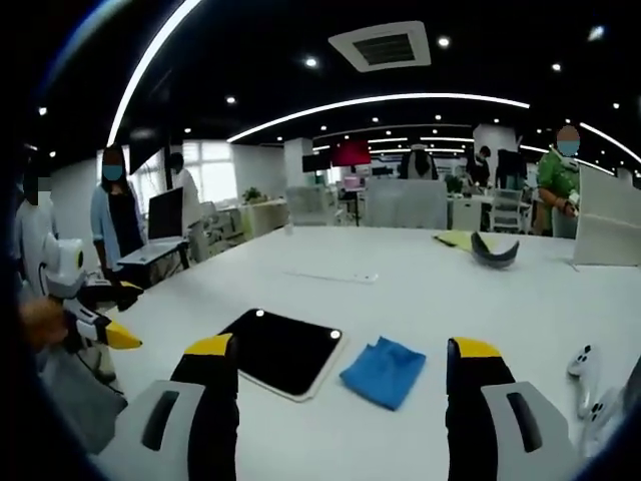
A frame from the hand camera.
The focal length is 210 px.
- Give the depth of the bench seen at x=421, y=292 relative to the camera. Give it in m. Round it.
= 0.5
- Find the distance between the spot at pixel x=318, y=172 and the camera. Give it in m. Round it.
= 4.5
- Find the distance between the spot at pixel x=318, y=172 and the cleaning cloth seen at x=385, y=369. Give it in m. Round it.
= 4.6
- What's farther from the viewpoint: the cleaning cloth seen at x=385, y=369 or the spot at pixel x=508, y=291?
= spot at pixel x=508, y=291
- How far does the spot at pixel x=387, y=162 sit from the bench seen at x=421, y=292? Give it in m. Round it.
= 5.6
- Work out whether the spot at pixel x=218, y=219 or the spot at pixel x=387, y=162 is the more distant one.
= spot at pixel x=387, y=162
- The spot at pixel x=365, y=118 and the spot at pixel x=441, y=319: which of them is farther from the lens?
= spot at pixel x=365, y=118
